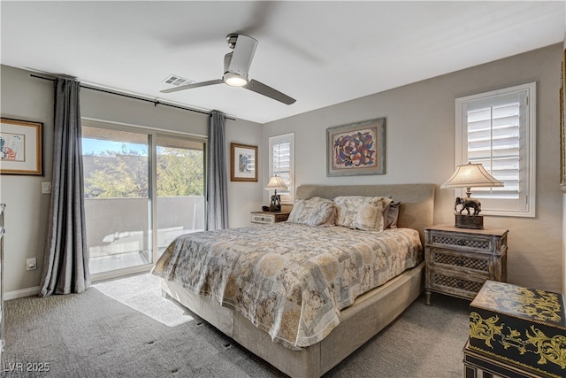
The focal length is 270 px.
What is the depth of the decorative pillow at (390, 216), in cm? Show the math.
Edge pixels: (393, 200), (389, 228)
True size ≈ 35.1 cm
Size in the image = √((393 - 389)² + (228 - 200)²) = 28 px
Depth = focal length · true size / size in the image = 270 · 35.1 / 28 = 338.5 cm
